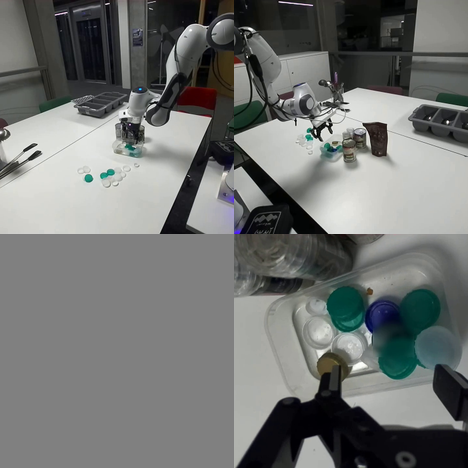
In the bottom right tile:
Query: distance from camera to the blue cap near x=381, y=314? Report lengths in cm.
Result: 23.5 centimeters
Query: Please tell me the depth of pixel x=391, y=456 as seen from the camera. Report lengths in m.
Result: 0.073 meters
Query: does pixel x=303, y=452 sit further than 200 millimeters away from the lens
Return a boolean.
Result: true
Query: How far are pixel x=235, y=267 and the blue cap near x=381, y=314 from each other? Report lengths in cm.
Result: 14.2 centimeters
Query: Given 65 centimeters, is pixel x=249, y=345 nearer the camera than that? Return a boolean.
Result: true
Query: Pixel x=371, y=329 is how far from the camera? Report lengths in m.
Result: 0.240 meters
